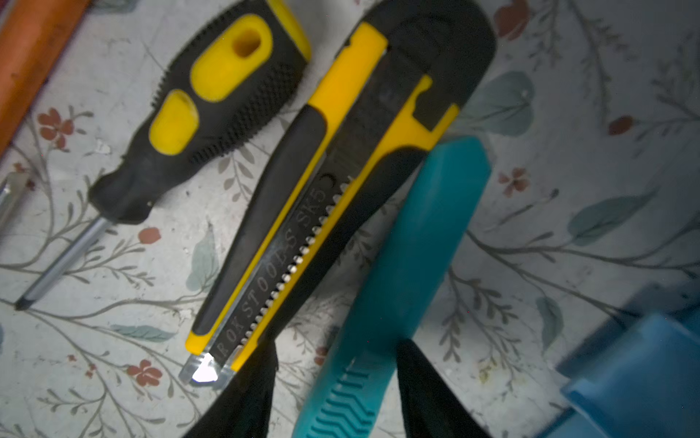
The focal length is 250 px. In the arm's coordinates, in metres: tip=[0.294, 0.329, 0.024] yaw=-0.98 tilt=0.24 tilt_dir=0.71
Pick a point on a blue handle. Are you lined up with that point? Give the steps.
Blue handle: at (343, 402)
Spot straight below the gripper: (334, 353)
Offset right in the image ≈ 0.003 m
Offset up in the image ≈ -0.017 m
Image right, in the arm's axes = (cos(yaw), sin(yaw)) = (cos(-0.98), sin(-0.98)) = (0.557, -0.830)
Image up, in the arm's axes = (-sin(yaw), cos(yaw)) = (0.830, 0.557)
Move = offset right · image right + offset up · image up = 0.003 · (0.557, -0.830) + (-0.017) · (0.830, 0.557) = (-0.012, -0.012) m
Goal = tip + move = (0.294, 0.329) + (-0.012, -0.012) = (0.282, 0.317) m
Distance to move = √((-0.012)² + (-0.012)²) = 0.017 m
Lined up (within 0.02 m)? 0.017 < 0.02, so yes
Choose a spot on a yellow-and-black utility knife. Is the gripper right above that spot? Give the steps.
Yellow-and-black utility knife: at (414, 58)
Spot straight below the gripper: (334, 353)
Offset right in the image ≈ 0.021 m
Offset up in the image ≈ 0.093 m
Image right, in the arm's axes = (cos(yaw), sin(yaw)) = (cos(-0.98), sin(-0.98)) = (0.557, -0.830)
Image up, in the arm's axes = (-sin(yaw), cos(yaw)) = (0.830, 0.557)
Move = offset right · image right + offset up · image up = 0.021 · (0.557, -0.830) + 0.093 · (0.830, 0.557) = (0.089, 0.034) m
Goal = tip + move = (0.294, 0.329) + (0.089, 0.034) = (0.383, 0.363) m
Distance to move = √(0.089² + 0.034²) = 0.095 m
Lined up (within 0.02 m)? 0.095 ≥ 0.02, so no
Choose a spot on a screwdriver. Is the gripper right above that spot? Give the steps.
Screwdriver: at (232, 78)
Spot straight below the gripper: (334, 353)
Offset right in the image ≈ -0.026 m
Offset up in the image ≈ 0.087 m
Image right, in the arm's axes = (cos(yaw), sin(yaw)) = (cos(-0.98), sin(-0.98)) = (0.557, -0.830)
Image up, in the arm's axes = (-sin(yaw), cos(yaw)) = (0.830, 0.557)
Move = offset right · image right + offset up · image up = -0.026 · (0.557, -0.830) + 0.087 · (0.830, 0.557) = (0.058, 0.070) m
Goal = tip + move = (0.294, 0.329) + (0.058, 0.070) = (0.352, 0.399) m
Distance to move = √(0.058² + 0.070²) = 0.091 m
Lined up (within 0.02 m)? 0.091 ≥ 0.02, so no
